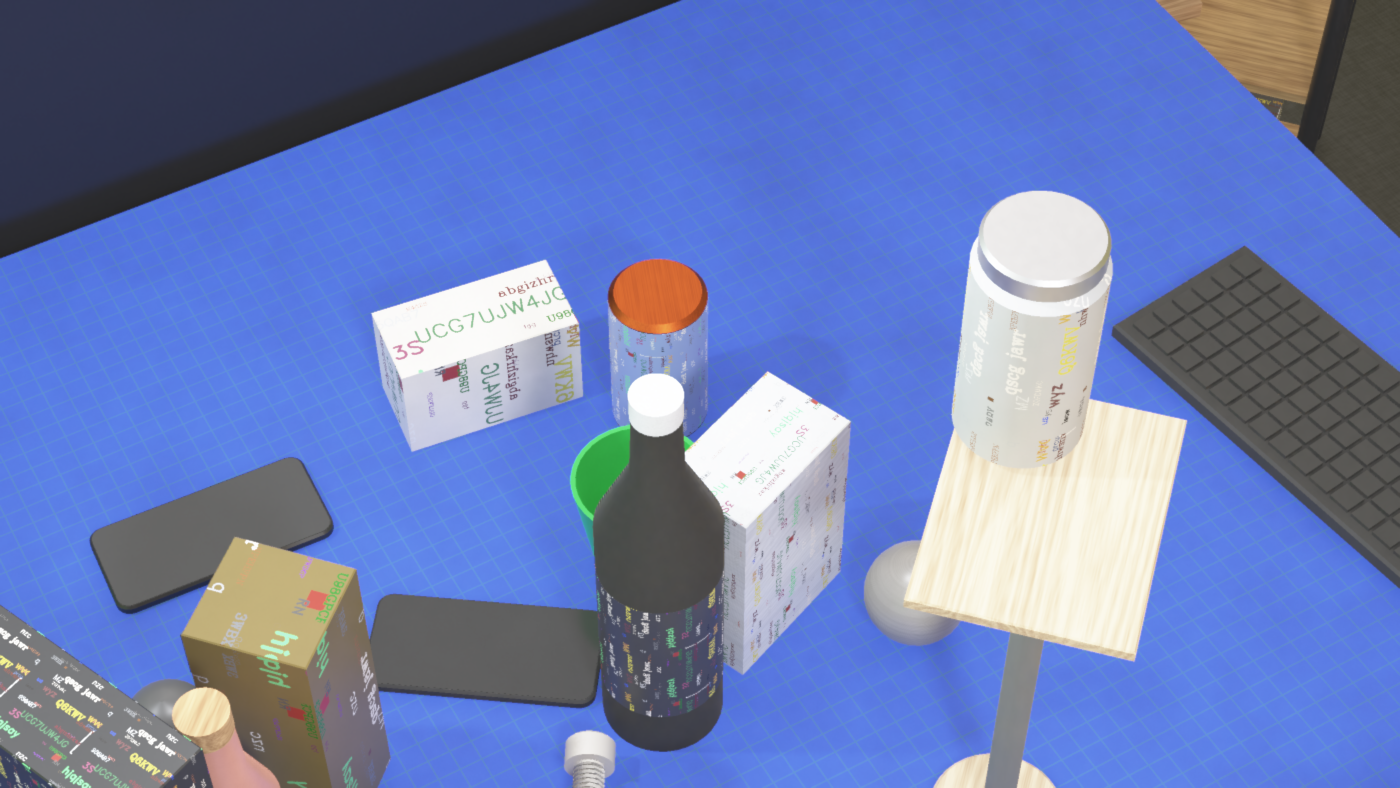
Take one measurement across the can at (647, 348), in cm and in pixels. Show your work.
Physical size ≈ 6.4 cm
Edge pixels: (610, 348), (707, 348)
Apparent size = 707 - 610 = 97 px
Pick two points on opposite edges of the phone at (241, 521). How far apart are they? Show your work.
Physical size ≈ 15.0 cm
Edge pixels: (103, 576), (318, 492)
Apparent size = √((318 - 103)² + (576 - 492)²) = 231 px
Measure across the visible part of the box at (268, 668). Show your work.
Physical size ≈ 10.2 cm
Edge pixels: (194, 682), (370, 650)
Apparent size = √((370 - 194)² + (682 - 650)²) = 179 px
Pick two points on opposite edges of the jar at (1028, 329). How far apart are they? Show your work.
Physical size ≈ 6.8 cm
Edge pixels: (962, 321), (1100, 338)
Apparent size = √((1100 - 962)² + (338 - 321)²) = 139 px
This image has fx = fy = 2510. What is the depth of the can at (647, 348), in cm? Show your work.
Depth = focal length × physical size / apparent size = 2510 × 6.4 / 97 = 165.6 cm
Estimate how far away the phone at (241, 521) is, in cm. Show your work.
Depth = focal length × physical size / apparent size = 2510 × 15.0 / 231 = 163.0 cm
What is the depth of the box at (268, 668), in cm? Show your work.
Depth = focal length × physical size / apparent size = 2510 × 10.2 / 179 = 143.0 cm
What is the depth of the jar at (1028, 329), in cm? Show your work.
Depth = focal length × physical size / apparent size = 2510 × 6.8 / 139 = 122.8 cm
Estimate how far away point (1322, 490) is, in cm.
167.4
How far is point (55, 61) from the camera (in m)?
1.755
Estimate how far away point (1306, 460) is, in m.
1.688
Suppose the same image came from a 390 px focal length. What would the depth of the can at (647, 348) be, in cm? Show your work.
Depth = focal length × physical size / apparent size = 390 × 6.4 / 97 = 25.7 cm
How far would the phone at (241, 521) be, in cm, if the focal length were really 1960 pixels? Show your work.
Depth = focal length × physical size / apparent size = 1960 × 15.0 / 231 = 127.3 cm
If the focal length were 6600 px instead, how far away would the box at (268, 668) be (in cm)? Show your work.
Depth = focal length × physical size / apparent size = 6600 × 10.2 / 179 = 376.1 cm
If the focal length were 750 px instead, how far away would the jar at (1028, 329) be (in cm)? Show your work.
Depth = focal length × physical size / apparent size = 750 × 6.8 / 139 = 36.7 cm
